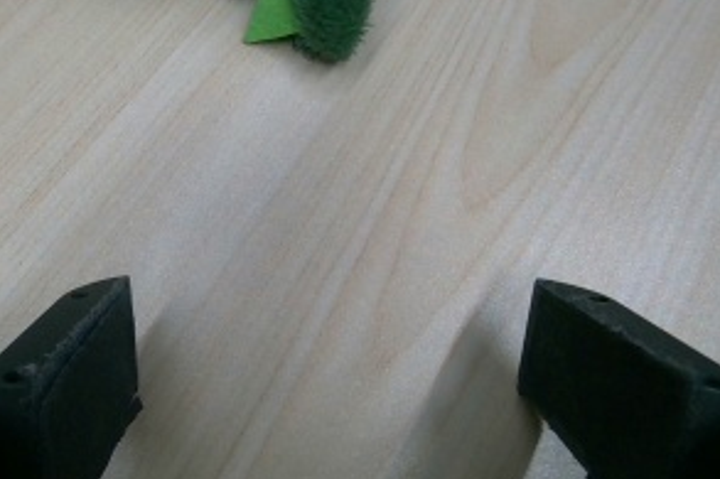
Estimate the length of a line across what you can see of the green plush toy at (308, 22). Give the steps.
Physical span ≈ 2.8 cm
Endpoints: (251, 22), (364, 22)
Span in pixels = 364 − 251 = 113 px
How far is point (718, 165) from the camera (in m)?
0.121
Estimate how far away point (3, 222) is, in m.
0.116
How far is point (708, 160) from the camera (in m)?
0.121
